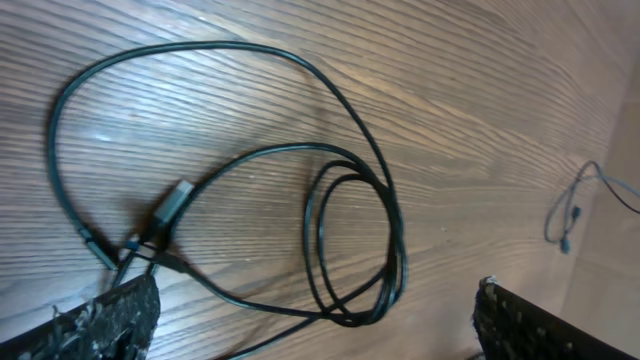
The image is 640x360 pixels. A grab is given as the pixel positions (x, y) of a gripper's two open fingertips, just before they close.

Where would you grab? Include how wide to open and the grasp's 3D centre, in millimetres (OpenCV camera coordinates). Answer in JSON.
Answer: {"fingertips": [[358, 266], [380, 261]], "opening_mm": 23, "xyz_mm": [35, 60, 235]}

